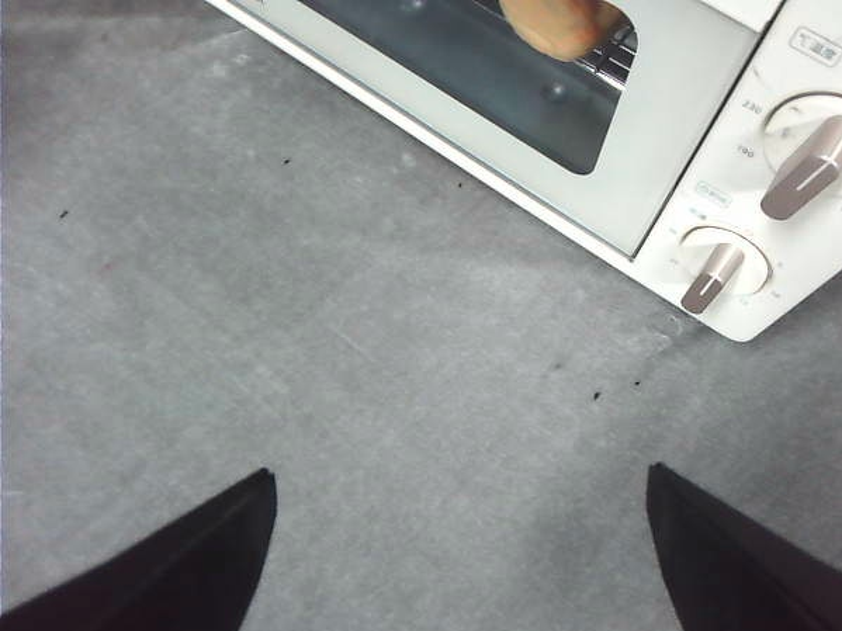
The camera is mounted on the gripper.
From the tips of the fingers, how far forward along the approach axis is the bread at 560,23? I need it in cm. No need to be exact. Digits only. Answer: 18
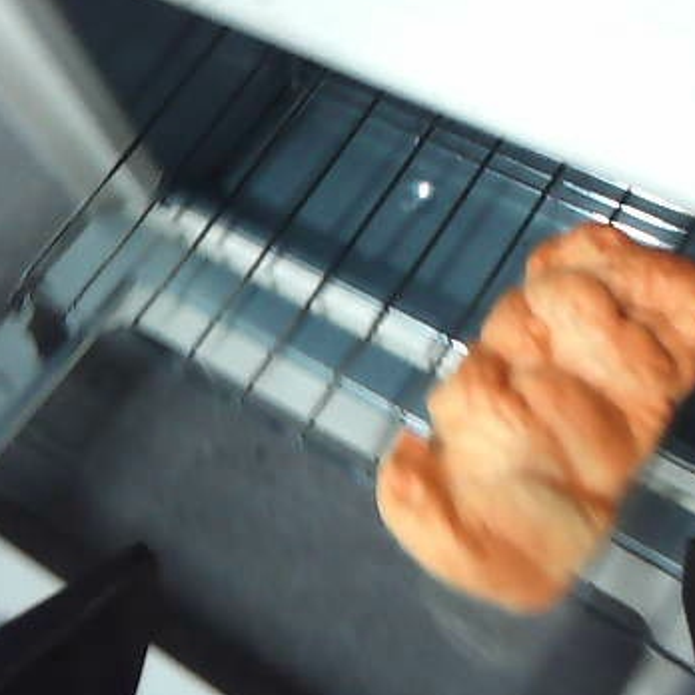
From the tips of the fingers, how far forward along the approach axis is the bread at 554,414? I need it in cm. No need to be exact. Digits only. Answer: 9
